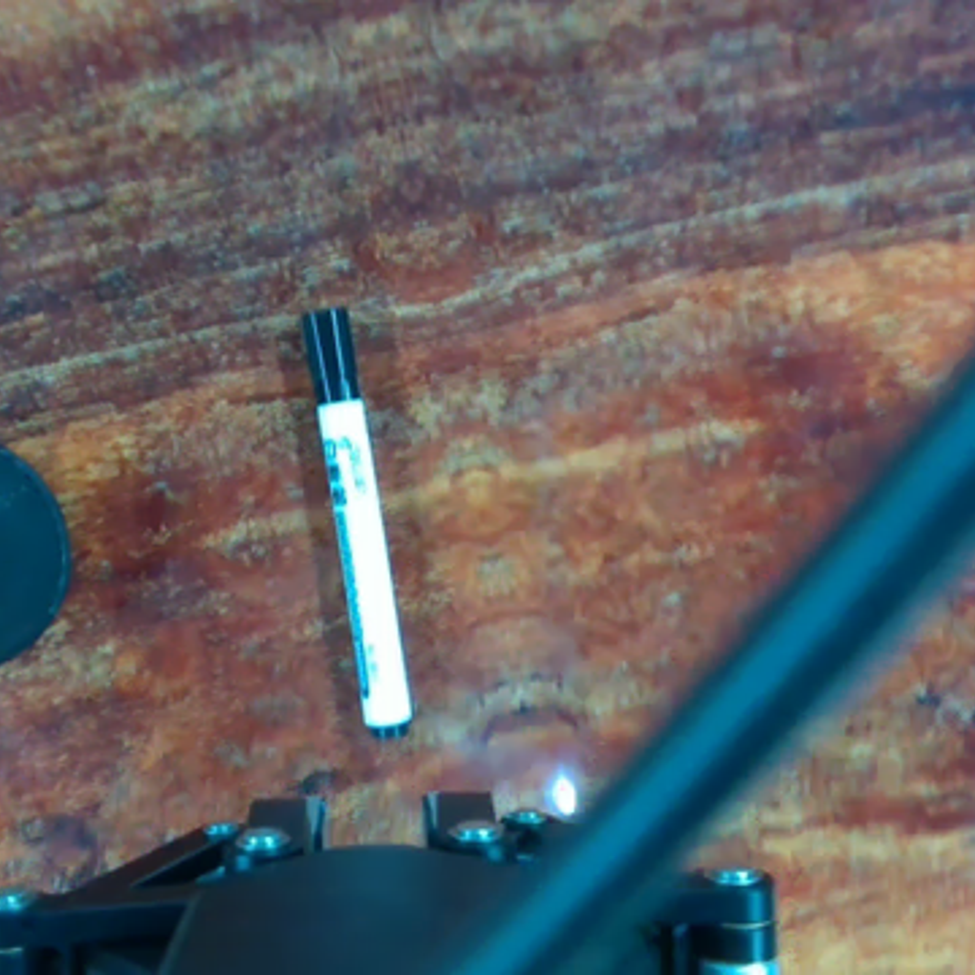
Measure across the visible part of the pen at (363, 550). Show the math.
Actual span ~ 14.2 cm
Edges: (325, 313), (393, 738)
Apparent span = sqrt((393 - 325)**2 + (738 - 313)**2) = 430 px
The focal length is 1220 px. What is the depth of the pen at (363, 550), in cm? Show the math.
Depth = focal length * actual span / apparent span = 1220 * 14.2 / 430 = 40.3 cm
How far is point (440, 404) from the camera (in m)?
0.41
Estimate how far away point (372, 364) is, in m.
0.41
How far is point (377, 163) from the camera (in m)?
0.41
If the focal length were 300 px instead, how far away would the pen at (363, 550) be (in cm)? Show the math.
Depth = focal length * actual span / apparent span = 300 * 14.2 / 430 = 9.9 cm
